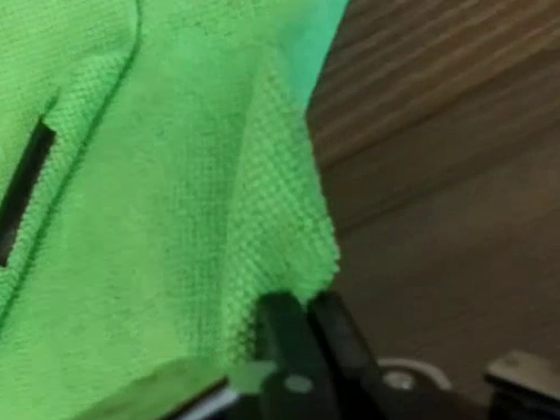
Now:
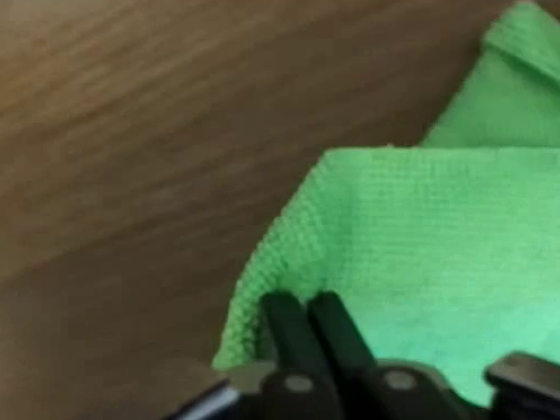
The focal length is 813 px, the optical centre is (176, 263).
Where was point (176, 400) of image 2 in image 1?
on the gripper
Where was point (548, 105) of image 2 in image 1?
out of view
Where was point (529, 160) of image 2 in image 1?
out of view
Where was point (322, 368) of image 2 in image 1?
on the gripper
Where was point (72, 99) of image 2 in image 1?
out of view
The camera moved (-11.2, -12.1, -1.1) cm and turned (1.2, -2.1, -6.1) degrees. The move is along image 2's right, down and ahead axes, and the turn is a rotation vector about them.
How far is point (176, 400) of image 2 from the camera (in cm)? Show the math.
Match in image 1: it moves with the camera, so can't triangulate
Depth ≈ 12.0 cm
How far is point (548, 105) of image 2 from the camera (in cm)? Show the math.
Match in image 1: out of view, so can't triangulate
Depth ≈ 21.6 cm
